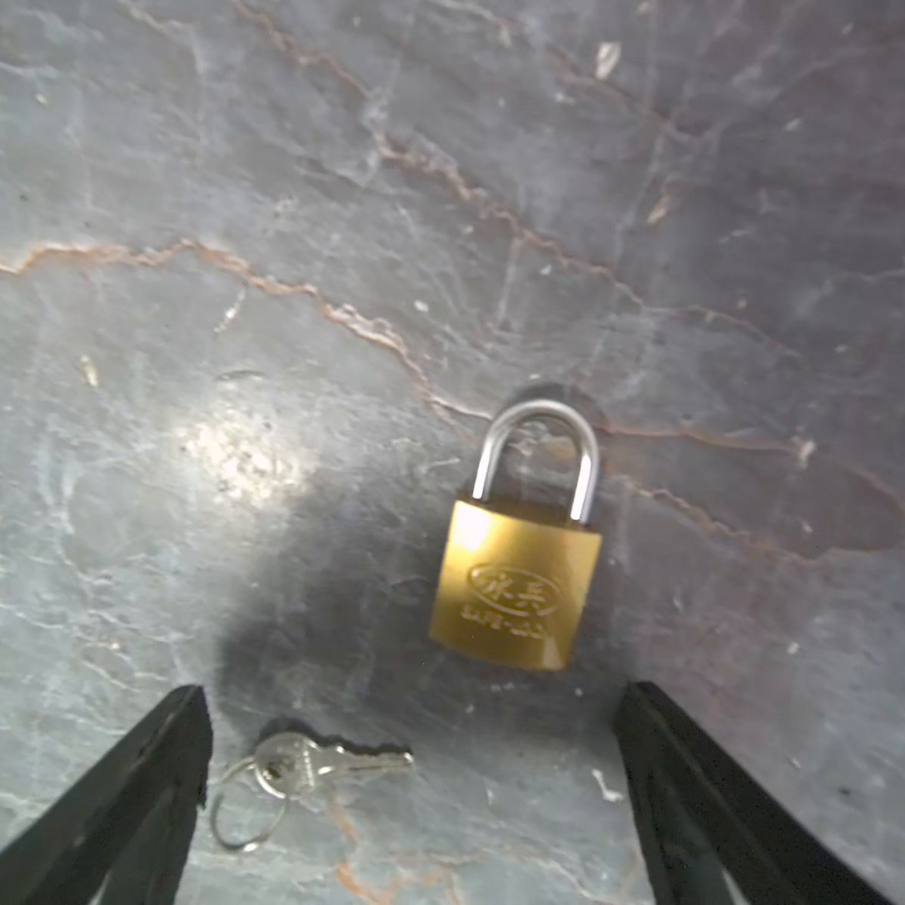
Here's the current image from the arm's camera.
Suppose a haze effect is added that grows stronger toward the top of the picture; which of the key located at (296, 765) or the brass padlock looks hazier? the brass padlock
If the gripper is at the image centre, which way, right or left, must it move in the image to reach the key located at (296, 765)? left
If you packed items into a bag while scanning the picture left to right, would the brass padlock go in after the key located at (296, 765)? yes
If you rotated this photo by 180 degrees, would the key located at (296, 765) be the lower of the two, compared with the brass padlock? no
